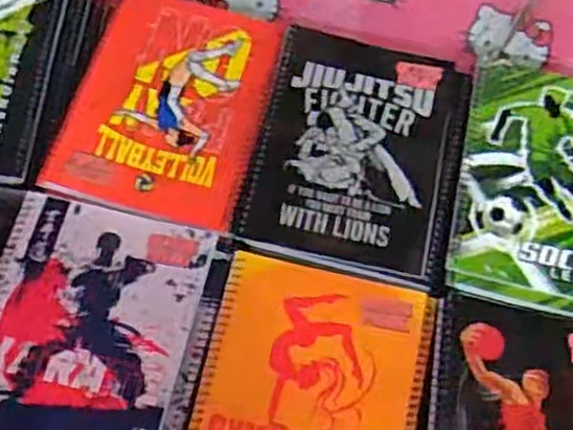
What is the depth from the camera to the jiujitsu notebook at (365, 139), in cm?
59.1
